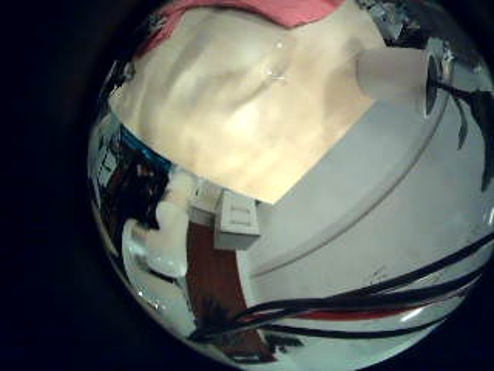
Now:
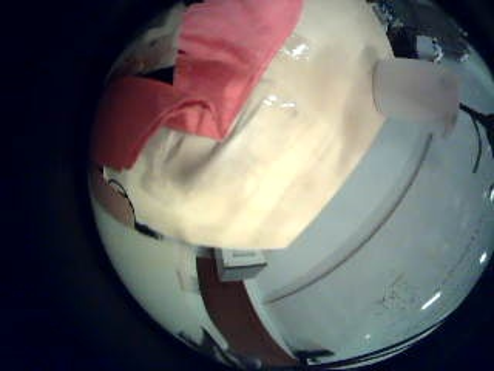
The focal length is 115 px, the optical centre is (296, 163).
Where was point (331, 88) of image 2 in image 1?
[313, 69]
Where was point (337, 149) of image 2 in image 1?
[320, 116]
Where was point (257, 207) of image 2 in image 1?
[253, 151]
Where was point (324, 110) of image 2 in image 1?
[307, 84]
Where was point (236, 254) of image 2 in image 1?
[234, 221]
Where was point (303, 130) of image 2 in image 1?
[290, 96]
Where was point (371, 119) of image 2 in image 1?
[356, 98]
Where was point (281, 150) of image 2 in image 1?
[274, 108]
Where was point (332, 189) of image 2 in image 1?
[318, 153]
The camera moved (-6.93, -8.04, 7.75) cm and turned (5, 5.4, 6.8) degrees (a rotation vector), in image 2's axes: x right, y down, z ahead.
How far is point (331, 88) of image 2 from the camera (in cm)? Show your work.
Match in image 1: (313, 69)
Lens distortion: too large to triangulate
Estimated depth: about 17.7 cm
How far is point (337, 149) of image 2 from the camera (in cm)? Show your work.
Match in image 1: (320, 116)
Lens distortion: small
With the camera's turn undone = (320, 116) rotated by (-5, -5.4, -6.8) degrees = (303, 126)
Parallax in x = 303 - 337 = -34 px
Pixels from centre = 303 - 296 = 7 px
Depth = (focal length * move right - pixels from centre * move ahead) / parallax = (115 * (-6.93) - 7 * 7.75) / (-34) = (-796.95 - 54.25) / (-34) = -851.2 / (-34) = 25.0 cm
